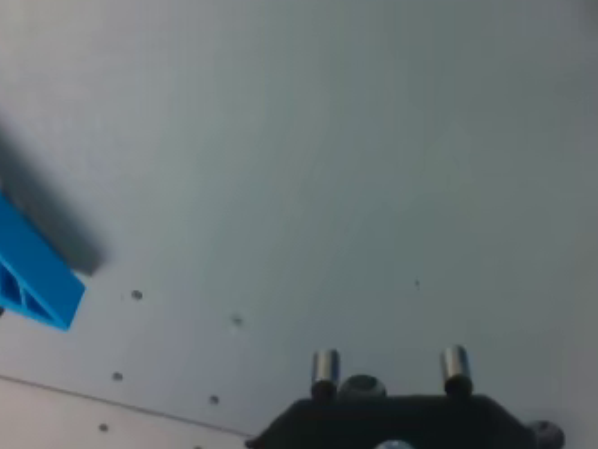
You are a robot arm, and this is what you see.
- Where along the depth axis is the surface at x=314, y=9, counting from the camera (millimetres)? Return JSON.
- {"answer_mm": 340}
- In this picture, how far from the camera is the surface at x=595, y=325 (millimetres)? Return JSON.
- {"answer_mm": 386}
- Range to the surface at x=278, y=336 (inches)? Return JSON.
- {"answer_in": 15.6}
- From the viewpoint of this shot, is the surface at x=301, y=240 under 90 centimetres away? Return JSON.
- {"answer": true}
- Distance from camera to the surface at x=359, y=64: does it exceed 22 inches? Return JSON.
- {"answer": false}
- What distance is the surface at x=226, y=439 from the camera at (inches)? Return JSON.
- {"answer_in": 16.5}
